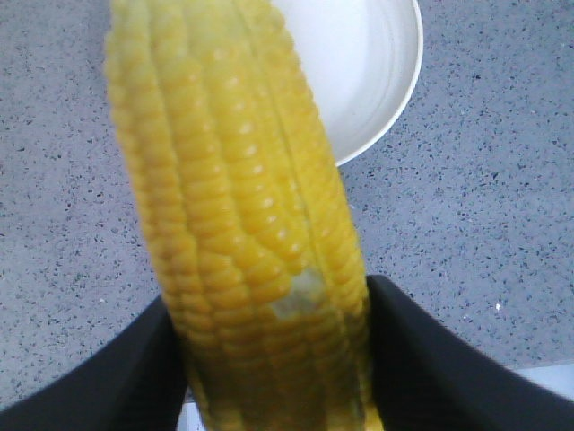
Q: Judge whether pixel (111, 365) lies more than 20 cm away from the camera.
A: No
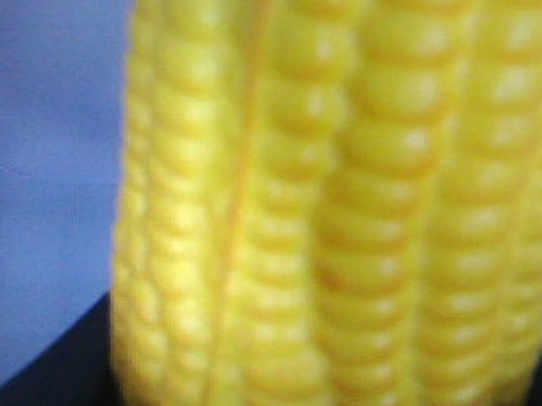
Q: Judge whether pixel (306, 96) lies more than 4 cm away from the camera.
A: Yes
